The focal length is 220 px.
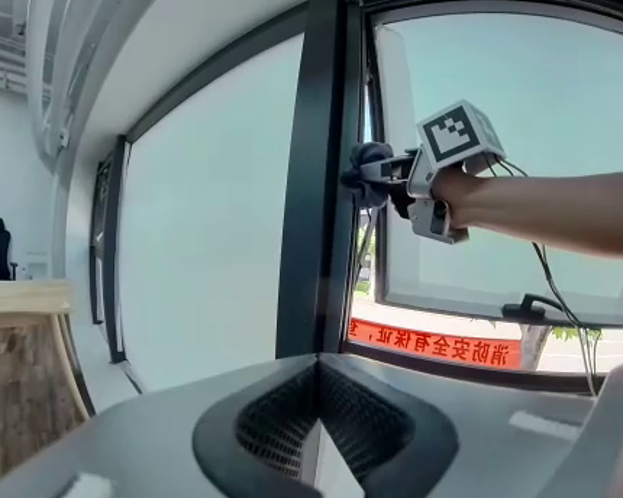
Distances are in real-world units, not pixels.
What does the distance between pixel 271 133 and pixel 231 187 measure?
21.3 centimetres

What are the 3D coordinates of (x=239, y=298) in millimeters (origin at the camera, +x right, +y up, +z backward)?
(-220, -152, -644)

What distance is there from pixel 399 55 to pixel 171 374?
151.8 cm

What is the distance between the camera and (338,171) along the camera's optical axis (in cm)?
34.1

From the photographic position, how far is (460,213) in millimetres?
229

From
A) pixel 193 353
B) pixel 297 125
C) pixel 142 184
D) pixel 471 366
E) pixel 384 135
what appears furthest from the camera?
pixel 142 184

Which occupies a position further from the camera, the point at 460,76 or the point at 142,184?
the point at 142,184

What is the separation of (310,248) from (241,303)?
40.7 centimetres

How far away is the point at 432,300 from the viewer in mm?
534

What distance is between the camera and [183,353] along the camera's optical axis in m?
0.833

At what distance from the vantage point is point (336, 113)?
1.086 ft

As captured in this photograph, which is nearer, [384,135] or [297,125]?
[297,125]

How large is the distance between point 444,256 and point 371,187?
1.090 ft

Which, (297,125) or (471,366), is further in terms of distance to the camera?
(297,125)

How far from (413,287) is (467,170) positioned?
15.94 inches

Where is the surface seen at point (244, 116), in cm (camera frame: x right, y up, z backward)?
(-22.5, 43.8, -64.7)

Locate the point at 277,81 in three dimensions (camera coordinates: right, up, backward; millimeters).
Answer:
(-109, 515, -577)

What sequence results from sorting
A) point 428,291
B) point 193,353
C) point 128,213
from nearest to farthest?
point 428,291 < point 193,353 < point 128,213

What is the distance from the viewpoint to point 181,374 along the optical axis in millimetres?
851

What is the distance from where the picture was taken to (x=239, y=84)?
662 millimetres

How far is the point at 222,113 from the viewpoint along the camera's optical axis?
707 millimetres

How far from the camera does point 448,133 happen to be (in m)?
0.197

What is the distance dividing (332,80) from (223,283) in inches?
24.69
